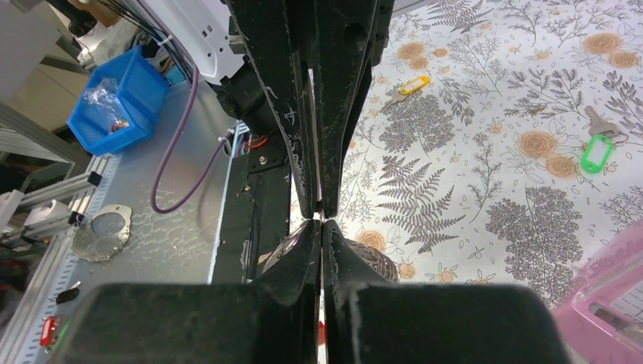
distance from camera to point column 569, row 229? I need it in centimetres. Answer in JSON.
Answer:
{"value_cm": 33.5}
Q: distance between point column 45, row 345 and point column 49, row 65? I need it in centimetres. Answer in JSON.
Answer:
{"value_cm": 269.8}
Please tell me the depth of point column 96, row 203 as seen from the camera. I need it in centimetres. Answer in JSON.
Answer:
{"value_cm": 71.4}
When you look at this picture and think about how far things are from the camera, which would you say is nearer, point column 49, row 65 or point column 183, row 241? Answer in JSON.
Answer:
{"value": "point column 183, row 241"}
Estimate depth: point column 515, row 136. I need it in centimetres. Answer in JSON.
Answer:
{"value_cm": 41.2}
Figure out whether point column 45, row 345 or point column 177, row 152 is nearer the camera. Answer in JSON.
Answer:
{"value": "point column 45, row 345"}
